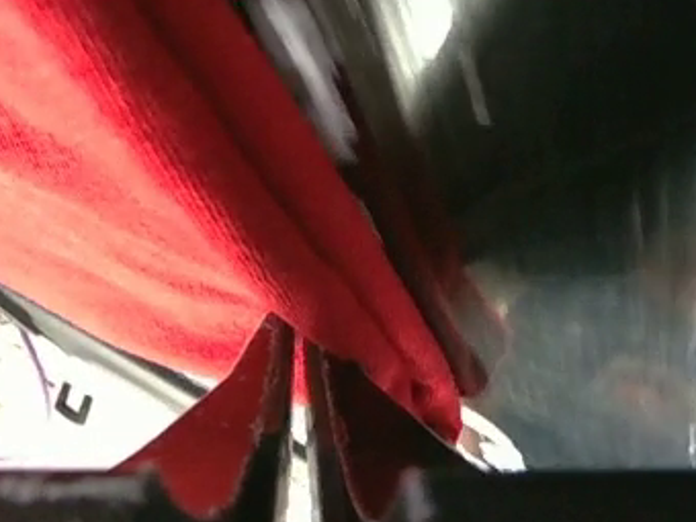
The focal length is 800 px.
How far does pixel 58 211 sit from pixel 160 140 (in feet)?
0.299

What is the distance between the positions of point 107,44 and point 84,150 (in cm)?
4.9

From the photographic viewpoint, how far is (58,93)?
0.132m

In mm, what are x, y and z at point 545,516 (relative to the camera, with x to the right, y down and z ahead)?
(9, 11, 37)

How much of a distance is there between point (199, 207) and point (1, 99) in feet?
0.207

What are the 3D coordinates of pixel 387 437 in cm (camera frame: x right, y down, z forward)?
(0.4, 2.0, 9.2)

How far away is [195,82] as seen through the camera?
112mm

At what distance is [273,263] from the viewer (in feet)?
0.412

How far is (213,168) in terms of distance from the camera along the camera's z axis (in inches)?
4.61

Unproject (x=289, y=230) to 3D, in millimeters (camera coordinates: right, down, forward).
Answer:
(-9, -5, 125)

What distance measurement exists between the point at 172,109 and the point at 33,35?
0.024 m

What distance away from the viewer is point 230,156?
0.117 meters

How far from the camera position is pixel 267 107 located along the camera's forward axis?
112 mm

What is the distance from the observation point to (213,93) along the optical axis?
0.112m

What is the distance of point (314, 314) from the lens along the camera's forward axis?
5.06 inches

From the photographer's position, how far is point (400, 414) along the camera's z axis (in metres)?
0.097

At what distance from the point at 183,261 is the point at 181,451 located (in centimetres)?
8.7

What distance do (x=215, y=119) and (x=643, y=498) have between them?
0.299 ft
